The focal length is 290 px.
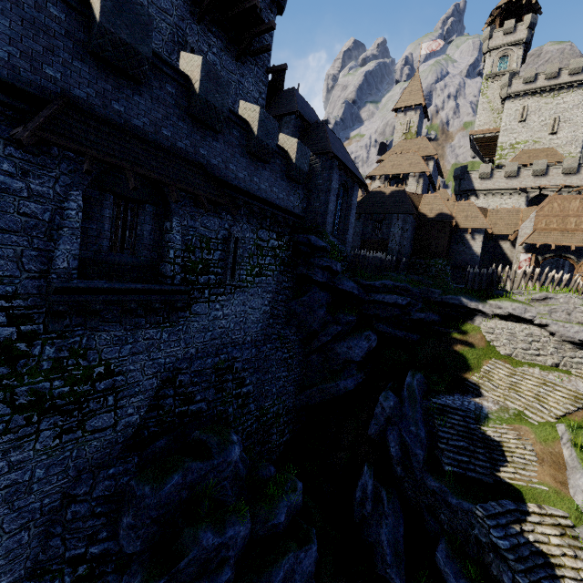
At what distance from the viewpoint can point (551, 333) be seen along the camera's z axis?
20.2m

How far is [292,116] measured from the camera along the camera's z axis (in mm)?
20297

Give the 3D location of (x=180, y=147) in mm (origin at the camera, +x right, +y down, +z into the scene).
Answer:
(-3773, -4922, 9938)

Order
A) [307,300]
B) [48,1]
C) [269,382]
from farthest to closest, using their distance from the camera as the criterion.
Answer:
[307,300]
[269,382]
[48,1]

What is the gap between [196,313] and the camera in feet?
39.4

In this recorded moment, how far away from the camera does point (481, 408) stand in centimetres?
1702

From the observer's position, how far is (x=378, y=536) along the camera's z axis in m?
13.8

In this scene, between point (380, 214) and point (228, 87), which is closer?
point (228, 87)

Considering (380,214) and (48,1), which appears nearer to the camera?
(48,1)

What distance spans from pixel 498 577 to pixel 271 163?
19.1m

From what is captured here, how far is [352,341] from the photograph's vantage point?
1900cm

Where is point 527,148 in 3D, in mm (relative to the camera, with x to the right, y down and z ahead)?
(35174, -21213, 43375)

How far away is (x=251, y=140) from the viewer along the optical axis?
12.3 metres

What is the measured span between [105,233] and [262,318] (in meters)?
8.63

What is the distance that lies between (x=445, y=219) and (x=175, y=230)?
26632 millimetres

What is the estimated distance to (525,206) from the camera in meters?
39.2

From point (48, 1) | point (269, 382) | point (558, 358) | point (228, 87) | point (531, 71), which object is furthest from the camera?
point (531, 71)

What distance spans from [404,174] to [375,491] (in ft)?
103

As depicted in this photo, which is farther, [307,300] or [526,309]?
[526,309]

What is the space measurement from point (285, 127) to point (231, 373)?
1704cm

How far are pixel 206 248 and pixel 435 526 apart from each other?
16.2m

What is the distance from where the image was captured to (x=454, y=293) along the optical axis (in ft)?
74.2

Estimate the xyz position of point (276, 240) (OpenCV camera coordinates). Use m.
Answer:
(-0.82, -2.75, 15.85)
